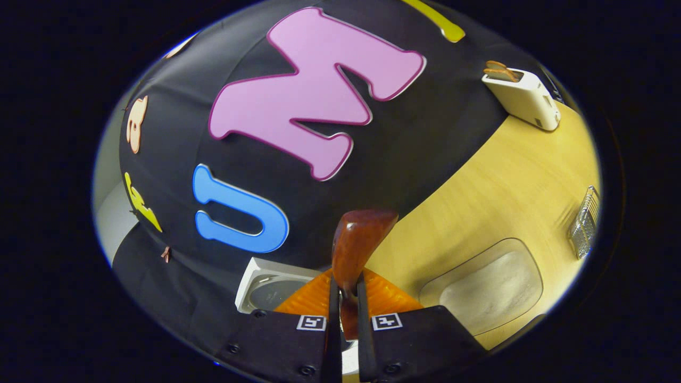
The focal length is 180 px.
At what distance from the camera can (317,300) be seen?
0.282ft

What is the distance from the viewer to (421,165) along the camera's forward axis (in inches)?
14.62

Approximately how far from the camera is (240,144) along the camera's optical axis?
26.7 cm

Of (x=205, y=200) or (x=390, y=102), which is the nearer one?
(x=390, y=102)

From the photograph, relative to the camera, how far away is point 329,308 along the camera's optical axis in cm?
7.7

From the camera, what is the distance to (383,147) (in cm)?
32.3

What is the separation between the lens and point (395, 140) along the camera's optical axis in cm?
31.5

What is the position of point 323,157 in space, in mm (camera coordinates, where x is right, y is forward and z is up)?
(-34, 314, 84)

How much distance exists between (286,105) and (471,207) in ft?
1.548

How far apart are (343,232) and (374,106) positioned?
27.0 centimetres

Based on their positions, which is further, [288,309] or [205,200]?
[205,200]

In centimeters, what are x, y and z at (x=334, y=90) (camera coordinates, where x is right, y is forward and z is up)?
(-1.1, 23.0, 19.8)

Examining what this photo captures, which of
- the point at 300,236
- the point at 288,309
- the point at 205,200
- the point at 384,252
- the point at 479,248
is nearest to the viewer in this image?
the point at 288,309

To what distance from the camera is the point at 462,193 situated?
14.90 inches

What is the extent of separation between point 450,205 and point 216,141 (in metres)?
0.586

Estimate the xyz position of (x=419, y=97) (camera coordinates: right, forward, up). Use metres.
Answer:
(0.151, 0.252, 0.220)

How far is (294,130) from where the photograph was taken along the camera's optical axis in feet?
0.876

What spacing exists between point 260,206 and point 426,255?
0.444m

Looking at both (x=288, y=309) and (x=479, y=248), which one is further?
(x=479, y=248)

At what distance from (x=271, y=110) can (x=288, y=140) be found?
70 mm

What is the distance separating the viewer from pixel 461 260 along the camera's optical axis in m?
0.287

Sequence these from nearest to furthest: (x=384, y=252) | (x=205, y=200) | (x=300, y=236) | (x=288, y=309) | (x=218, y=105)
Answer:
(x=288, y=309) → (x=218, y=105) → (x=205, y=200) → (x=300, y=236) → (x=384, y=252)

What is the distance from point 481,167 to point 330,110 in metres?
0.419
